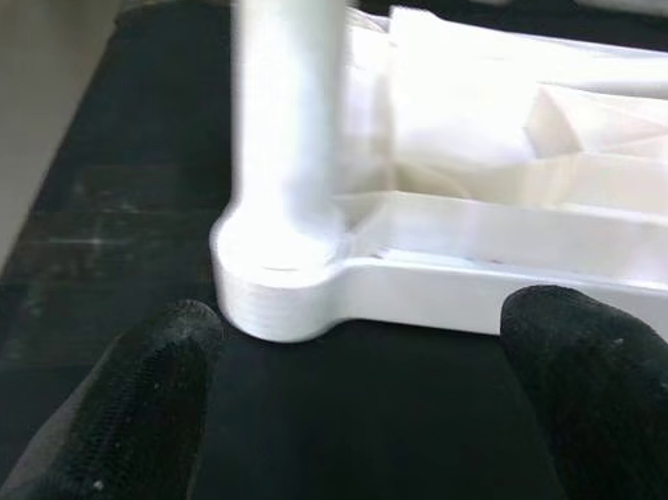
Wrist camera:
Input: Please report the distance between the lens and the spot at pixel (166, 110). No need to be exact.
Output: Approximately 40 centimetres
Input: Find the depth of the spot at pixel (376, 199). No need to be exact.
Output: Approximately 24 centimetres
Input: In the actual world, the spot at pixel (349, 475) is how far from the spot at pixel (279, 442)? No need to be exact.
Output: Approximately 3 centimetres
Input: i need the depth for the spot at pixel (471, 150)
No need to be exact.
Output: Approximately 37 centimetres
